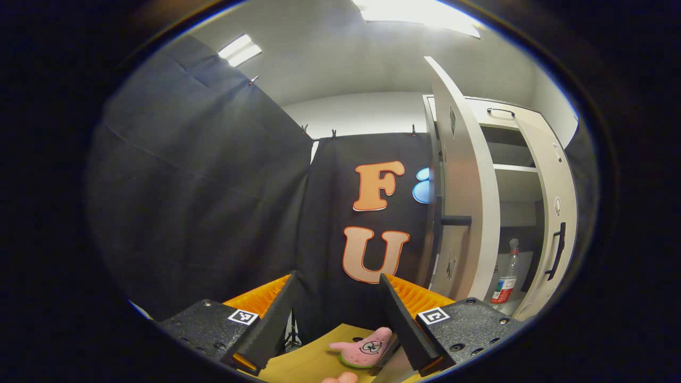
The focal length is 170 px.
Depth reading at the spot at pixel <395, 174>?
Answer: 34.4 inches
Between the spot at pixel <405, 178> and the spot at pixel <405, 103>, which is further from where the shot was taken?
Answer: The spot at pixel <405, 103>
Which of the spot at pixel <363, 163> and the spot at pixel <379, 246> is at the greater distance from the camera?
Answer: The spot at pixel <363, 163>
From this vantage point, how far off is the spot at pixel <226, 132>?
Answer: 18.5 inches
